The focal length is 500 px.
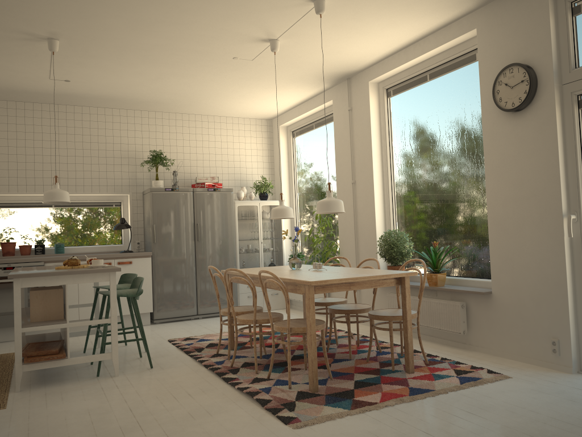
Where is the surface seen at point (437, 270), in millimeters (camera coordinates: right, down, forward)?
(1359, 517, 4681)

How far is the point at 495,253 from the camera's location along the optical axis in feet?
13.6

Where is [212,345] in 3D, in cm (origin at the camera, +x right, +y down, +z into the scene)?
(-78, 129, 498)

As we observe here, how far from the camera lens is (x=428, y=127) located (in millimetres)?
5070

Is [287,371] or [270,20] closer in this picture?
[287,371]

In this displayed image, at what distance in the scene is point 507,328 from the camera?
159 inches

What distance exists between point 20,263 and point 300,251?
12.2 feet

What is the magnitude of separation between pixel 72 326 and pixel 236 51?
2931 millimetres

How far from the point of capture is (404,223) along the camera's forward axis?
543cm

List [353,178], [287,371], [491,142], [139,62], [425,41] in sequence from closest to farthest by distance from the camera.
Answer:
[287,371] → [491,142] → [425,41] → [139,62] → [353,178]

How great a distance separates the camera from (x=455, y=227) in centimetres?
477

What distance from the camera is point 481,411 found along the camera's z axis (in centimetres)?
292

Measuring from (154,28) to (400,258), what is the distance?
320cm

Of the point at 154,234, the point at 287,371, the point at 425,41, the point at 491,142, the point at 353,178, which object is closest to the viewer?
the point at 287,371

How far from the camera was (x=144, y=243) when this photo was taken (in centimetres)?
695

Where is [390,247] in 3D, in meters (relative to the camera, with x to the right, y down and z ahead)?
(1.04, 0.34, 5.26)

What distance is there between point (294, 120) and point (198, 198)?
186cm

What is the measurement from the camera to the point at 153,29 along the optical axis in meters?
4.38

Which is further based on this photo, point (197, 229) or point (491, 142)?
point (197, 229)

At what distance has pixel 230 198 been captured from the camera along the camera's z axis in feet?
23.0

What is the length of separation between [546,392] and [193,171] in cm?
542

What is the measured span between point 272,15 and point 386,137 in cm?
204
